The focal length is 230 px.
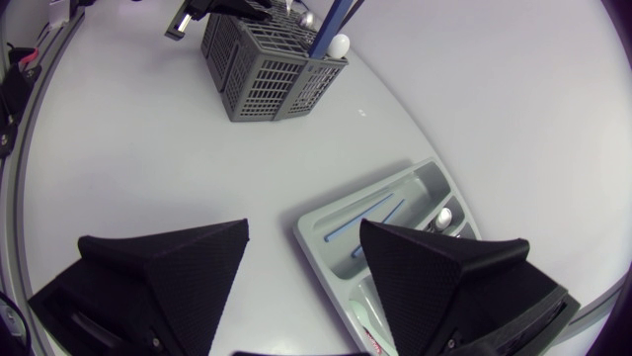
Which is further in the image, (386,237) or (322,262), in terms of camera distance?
(322,262)

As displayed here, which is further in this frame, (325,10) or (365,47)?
(325,10)

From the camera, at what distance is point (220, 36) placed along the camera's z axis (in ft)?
0.938

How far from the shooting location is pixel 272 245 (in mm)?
227

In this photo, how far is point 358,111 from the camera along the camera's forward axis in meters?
0.484

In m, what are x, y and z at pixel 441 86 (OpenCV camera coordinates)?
(0.409, -0.243, 0.561)

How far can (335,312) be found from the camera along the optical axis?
8.35 inches

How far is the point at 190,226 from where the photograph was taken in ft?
0.638

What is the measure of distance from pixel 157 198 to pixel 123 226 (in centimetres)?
4.9

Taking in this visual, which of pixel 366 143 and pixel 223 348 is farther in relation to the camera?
pixel 366 143

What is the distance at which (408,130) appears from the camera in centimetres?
57.6

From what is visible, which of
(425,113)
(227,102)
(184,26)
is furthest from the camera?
(425,113)

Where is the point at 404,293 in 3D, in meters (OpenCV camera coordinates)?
(0.035, 0.046, 0.066)

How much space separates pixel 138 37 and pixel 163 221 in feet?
1.230

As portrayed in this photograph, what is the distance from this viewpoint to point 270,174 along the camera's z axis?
0.277m

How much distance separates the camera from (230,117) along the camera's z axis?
290 millimetres

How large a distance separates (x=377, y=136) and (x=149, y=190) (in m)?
0.425

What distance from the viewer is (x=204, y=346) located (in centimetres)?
5.9

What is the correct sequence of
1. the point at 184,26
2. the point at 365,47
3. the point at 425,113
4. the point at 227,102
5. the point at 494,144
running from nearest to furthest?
the point at 184,26, the point at 227,102, the point at 494,144, the point at 425,113, the point at 365,47

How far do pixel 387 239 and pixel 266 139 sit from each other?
9.81 inches

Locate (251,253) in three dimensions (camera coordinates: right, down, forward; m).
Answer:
(-0.056, 0.088, 0.211)

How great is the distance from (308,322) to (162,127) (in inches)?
11.07

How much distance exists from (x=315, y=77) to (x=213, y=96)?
152 millimetres
